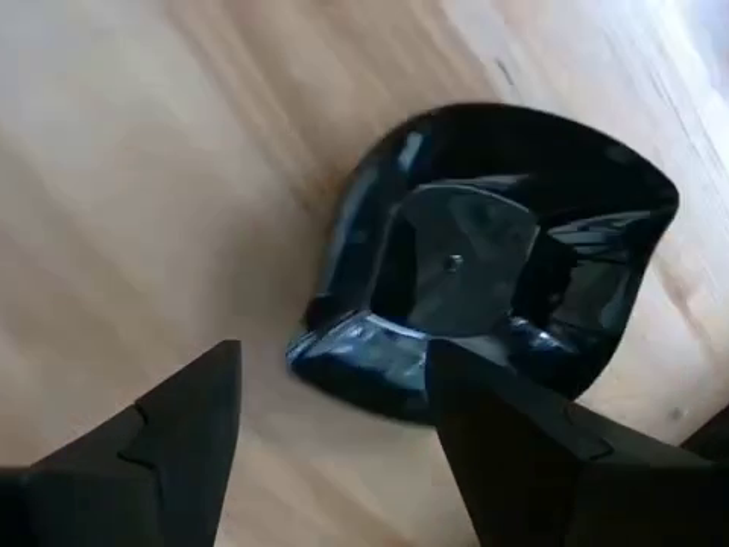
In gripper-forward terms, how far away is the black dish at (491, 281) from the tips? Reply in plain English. Roughly 3.2 cm.
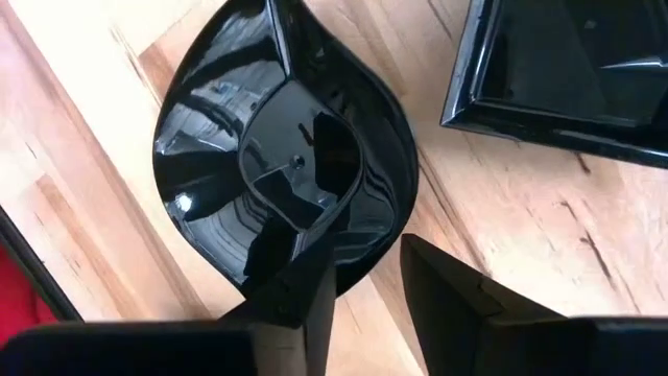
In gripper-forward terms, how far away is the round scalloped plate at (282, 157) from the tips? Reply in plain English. Roughly 0.6 cm.
